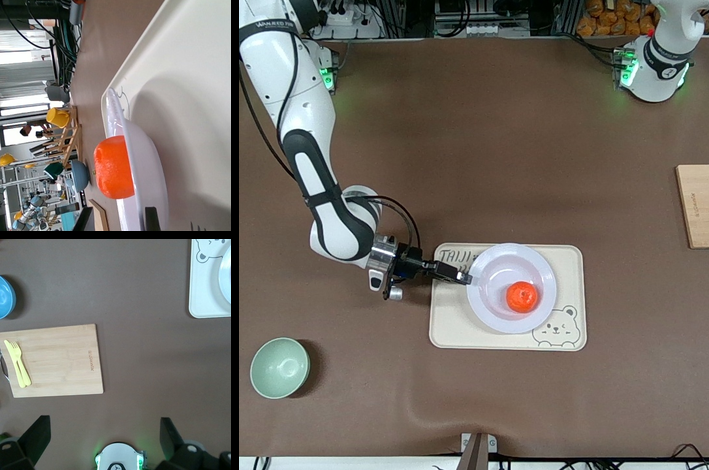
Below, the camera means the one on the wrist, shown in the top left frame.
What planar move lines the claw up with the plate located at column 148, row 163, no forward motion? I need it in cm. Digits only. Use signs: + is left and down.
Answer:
(-2.3, -2.9)
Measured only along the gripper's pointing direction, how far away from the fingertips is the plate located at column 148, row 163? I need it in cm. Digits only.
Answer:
4.2
